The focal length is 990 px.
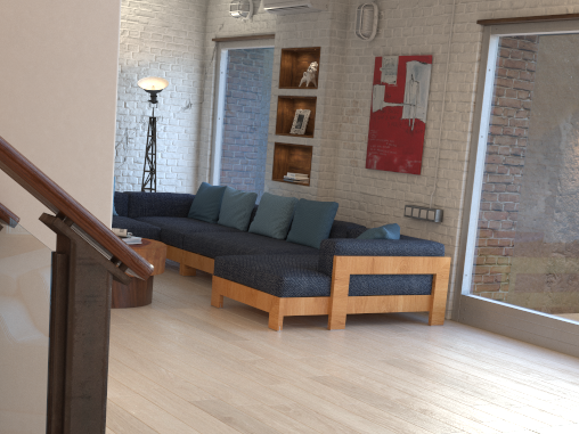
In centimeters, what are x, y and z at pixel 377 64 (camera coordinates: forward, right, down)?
(870, 76, -129)

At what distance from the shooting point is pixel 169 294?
26.4ft

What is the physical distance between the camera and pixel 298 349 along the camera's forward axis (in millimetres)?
6318

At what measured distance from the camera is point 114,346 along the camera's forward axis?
5.98 meters

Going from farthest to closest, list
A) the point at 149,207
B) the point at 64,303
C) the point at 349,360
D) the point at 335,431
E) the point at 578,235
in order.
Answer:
the point at 149,207 > the point at 578,235 > the point at 349,360 > the point at 335,431 > the point at 64,303

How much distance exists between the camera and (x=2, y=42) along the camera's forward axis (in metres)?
2.86

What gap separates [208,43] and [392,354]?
600 cm

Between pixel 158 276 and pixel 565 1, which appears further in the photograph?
pixel 158 276

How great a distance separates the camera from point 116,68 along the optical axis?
9.99 feet

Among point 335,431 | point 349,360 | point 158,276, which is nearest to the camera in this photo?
point 335,431

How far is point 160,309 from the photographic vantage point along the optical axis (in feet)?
24.1

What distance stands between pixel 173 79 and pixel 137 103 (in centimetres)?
51

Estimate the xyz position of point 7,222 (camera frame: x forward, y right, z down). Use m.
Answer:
(1.95, -0.54, 0.01)

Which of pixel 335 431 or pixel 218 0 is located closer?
pixel 335 431

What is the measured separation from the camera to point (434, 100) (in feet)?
26.6

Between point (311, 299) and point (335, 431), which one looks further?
point (311, 299)

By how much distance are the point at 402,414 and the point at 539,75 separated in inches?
131

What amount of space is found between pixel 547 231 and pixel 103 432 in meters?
5.56

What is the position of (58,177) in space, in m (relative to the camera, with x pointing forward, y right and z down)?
(2.98, -0.67, -0.11)

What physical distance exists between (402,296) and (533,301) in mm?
965

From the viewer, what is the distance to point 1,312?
1961 millimetres

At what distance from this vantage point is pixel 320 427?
4587mm

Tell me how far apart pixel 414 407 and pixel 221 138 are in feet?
21.9
